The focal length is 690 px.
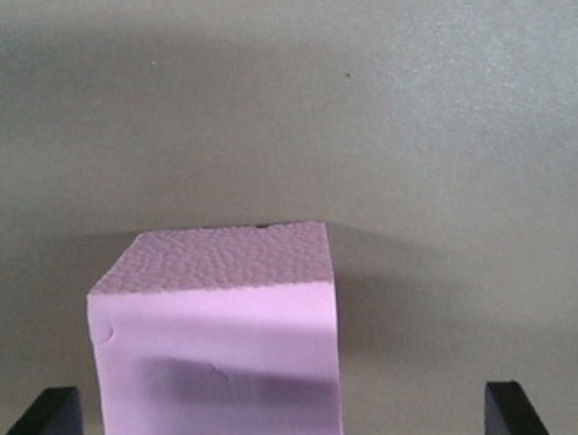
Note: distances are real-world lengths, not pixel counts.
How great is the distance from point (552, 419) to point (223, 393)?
133mm

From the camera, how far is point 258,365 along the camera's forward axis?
161 millimetres

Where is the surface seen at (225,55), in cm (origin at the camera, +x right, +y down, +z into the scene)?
(-2.0, -5.1, 21.4)

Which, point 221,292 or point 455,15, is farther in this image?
point 455,15

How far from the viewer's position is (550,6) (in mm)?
208

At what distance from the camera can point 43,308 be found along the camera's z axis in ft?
0.76

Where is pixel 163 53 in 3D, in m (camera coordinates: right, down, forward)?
(-0.039, -0.052, 0.214)

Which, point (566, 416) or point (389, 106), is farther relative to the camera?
point (566, 416)

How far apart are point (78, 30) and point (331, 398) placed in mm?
135

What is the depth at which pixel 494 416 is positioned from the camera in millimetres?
142

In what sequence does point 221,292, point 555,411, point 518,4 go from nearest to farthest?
point 221,292, point 518,4, point 555,411

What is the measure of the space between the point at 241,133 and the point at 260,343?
8.1cm

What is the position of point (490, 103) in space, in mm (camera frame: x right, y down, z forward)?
(65, -37, 215)

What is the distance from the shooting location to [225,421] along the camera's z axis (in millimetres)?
164

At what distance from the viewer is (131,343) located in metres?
0.16

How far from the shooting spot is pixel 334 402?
0.534 ft

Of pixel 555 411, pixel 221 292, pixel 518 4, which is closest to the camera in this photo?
pixel 221 292

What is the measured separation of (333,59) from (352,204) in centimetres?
4.7

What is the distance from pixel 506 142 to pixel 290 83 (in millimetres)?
73

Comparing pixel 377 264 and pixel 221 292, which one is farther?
pixel 377 264

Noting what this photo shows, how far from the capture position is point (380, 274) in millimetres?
228

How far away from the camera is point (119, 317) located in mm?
161

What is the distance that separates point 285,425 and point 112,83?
0.386ft
